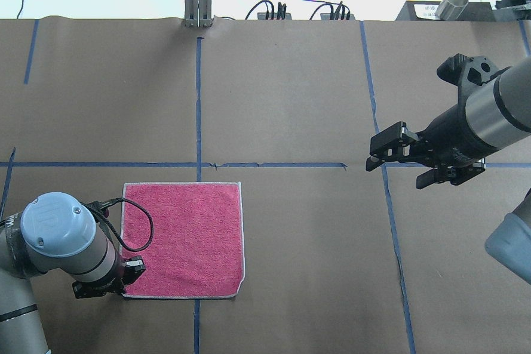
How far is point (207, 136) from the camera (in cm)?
92.3
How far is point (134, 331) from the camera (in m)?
0.78
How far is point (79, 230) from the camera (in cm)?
48.5
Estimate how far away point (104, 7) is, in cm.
119.4
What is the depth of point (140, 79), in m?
0.97
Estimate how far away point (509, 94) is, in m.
0.44
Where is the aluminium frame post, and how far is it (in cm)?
(198, 14), 99.2 cm
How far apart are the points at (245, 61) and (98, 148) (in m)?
0.40
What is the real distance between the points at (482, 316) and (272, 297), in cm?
39.9
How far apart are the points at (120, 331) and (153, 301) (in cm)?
8.1
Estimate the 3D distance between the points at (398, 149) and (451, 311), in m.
0.39
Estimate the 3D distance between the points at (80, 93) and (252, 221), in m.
0.49
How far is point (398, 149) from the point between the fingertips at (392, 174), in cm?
7.6
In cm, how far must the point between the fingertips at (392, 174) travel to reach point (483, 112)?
20.5
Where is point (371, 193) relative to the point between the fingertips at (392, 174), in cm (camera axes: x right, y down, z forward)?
5.2, 1.8, 22.0
